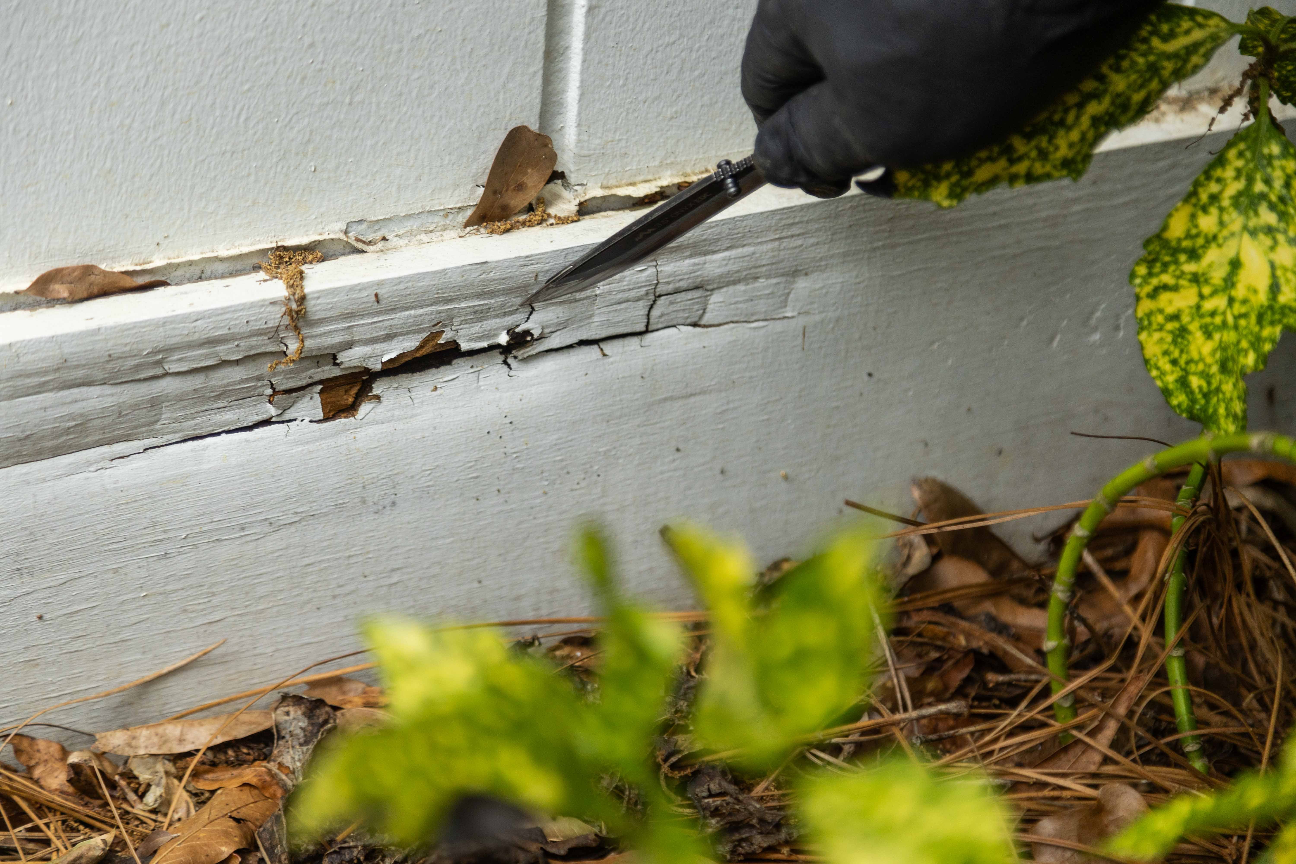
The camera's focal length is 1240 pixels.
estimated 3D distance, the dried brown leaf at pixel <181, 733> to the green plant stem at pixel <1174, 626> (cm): 33.3
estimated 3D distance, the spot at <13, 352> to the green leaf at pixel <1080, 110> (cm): 31.1
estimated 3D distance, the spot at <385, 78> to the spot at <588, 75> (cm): 6.6
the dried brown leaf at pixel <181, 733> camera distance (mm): 426
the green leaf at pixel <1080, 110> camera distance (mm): 347
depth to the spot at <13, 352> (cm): 35.6
